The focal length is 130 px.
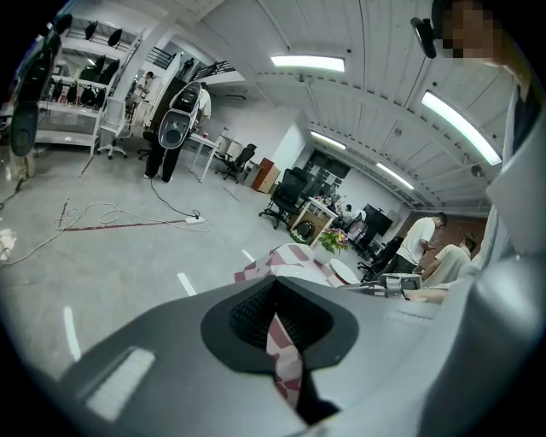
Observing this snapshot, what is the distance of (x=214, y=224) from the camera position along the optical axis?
4.621ft

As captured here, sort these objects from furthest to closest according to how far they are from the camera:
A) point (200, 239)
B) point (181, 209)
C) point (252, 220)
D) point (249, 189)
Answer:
point (249, 189), point (252, 220), point (181, 209), point (200, 239)

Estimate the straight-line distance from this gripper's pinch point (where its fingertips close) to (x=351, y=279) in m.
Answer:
0.53

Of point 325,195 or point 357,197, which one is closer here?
point 325,195

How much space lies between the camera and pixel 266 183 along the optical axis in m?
3.93

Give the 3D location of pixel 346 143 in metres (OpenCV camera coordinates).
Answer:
(2.208, -2.212, 3.369)

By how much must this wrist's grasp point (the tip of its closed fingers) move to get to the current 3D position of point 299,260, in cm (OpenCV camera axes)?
(7.6, 10.0, 30.9)

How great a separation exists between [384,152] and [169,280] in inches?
186.08

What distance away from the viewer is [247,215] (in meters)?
2.10

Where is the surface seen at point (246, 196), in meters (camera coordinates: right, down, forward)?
(-0.659, -0.433, 2.891)

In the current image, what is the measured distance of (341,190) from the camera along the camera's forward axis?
460.1cm

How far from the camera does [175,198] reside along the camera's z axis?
4.475 feet

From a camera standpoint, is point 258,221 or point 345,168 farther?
point 345,168

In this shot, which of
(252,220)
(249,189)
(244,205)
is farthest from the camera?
(249,189)

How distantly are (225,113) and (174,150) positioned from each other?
4.46m

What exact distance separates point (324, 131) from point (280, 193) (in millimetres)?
2986

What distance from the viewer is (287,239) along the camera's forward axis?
209.9 cm

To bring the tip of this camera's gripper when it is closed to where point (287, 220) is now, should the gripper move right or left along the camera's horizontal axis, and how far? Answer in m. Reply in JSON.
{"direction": "right", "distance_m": 0.280}

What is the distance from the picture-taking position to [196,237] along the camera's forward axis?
1090mm

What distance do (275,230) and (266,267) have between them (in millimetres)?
1810

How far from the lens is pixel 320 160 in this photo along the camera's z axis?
4859 millimetres

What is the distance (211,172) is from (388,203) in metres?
5.91

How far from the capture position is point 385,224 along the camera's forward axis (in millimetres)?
3784

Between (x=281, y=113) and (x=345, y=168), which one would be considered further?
(x=345, y=168)

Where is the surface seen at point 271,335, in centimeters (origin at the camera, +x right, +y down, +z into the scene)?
(-0.7, 24.5, 20.6)

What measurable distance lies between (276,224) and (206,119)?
2.01m

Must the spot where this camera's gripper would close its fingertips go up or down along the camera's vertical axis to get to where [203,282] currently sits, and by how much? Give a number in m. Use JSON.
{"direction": "down", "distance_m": 0.413}
